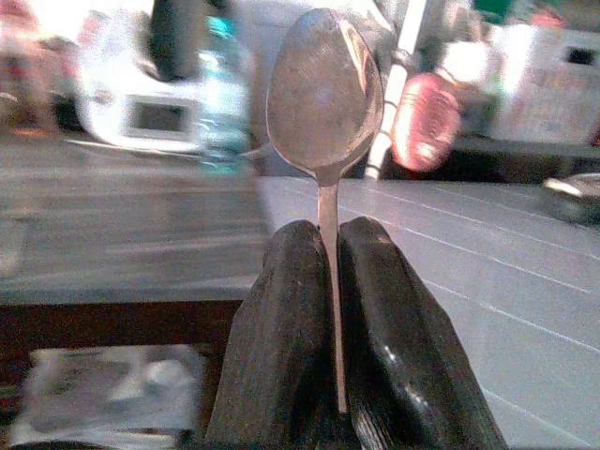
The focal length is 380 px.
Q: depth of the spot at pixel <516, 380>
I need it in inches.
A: Approximately 10.1 inches
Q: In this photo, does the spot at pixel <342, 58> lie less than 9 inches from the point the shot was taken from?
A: Yes
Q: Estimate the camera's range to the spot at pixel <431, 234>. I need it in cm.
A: Approximately 48.2 centimetres
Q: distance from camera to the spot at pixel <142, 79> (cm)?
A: Approximately 70.9 centimetres
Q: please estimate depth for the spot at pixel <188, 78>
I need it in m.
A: Approximately 0.717 metres
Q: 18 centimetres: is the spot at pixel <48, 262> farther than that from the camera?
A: Yes
